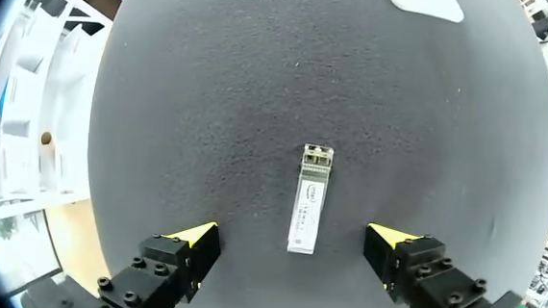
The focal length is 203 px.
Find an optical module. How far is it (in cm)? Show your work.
Location: (308, 201)
Edges: (295, 196), (324, 202)
Span in the image = √((324 - 295)² + (202 - 196)²) = 30 px
Physical span ≈ 1.5 cm
Depth = focal length · physical span / span in the image = 203 · 1.5 / 30 = 10.2 cm
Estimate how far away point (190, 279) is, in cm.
7.0
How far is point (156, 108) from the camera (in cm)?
10.8
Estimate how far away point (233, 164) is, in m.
0.107
